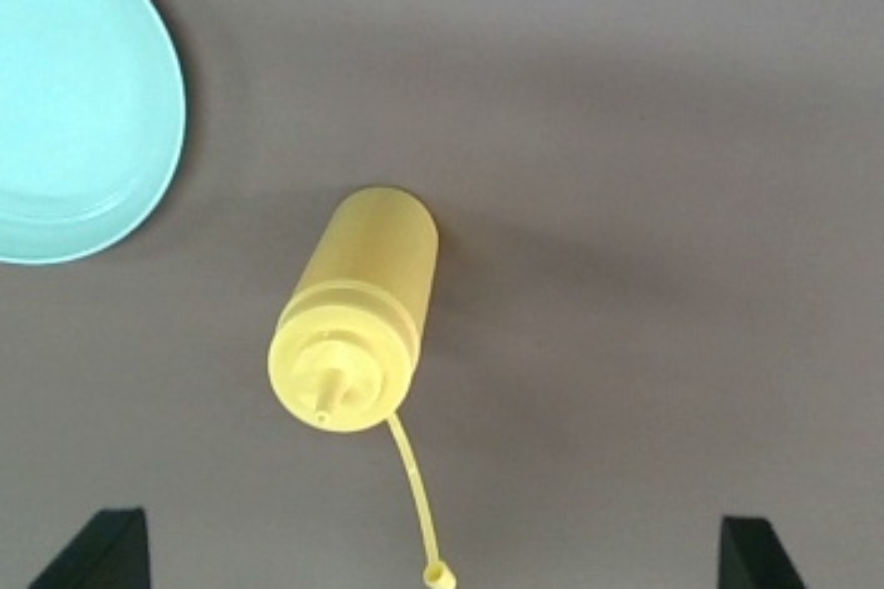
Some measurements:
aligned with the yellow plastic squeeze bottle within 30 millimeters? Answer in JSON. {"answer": false}
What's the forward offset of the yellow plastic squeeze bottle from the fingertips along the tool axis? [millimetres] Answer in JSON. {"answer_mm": 237}
